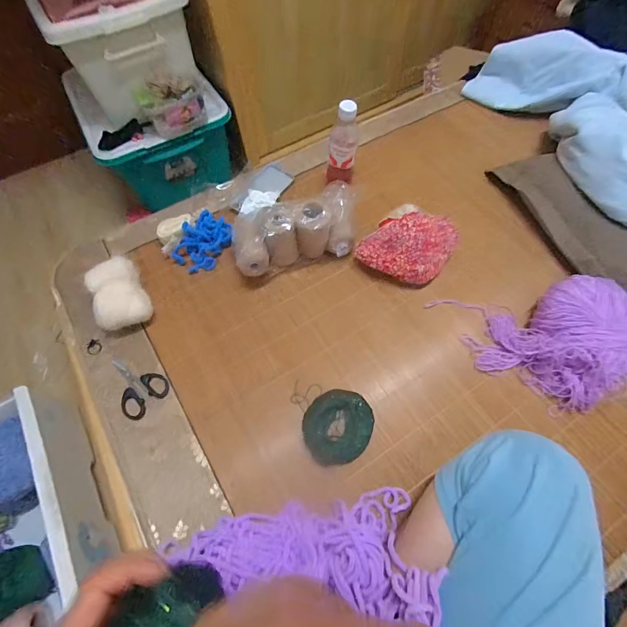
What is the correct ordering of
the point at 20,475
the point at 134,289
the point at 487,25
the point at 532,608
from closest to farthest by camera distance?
the point at 532,608 → the point at 134,289 → the point at 20,475 → the point at 487,25

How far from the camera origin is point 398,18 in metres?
1.317

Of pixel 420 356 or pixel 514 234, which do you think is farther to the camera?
pixel 514 234

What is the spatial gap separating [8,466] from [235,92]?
1.335 metres

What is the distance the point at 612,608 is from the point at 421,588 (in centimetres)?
27.9

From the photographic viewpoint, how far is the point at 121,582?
0.237 metres

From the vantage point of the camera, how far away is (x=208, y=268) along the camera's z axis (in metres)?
0.680

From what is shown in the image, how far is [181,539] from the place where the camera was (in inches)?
18.86

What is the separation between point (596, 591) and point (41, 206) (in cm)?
201.6

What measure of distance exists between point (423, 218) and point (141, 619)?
2.055 feet

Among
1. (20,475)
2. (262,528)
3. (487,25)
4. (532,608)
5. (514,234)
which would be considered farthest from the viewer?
(487,25)

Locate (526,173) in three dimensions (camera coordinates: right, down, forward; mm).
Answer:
(442, -291, 721)

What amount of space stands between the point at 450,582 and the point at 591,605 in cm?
12.8

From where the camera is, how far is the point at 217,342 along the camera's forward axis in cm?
60.0

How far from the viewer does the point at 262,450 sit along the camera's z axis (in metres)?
0.529

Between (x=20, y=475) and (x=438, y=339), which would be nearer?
(x=438, y=339)

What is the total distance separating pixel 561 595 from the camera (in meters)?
0.318

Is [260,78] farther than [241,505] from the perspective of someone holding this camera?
Yes

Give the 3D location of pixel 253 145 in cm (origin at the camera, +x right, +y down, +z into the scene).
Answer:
(-24.7, -69.3, 143.1)

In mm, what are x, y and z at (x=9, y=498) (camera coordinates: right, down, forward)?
(-750, 456, 856)

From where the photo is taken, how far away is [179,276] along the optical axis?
668 mm

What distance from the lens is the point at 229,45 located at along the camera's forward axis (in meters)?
1.157

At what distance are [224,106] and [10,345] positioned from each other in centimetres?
119.7
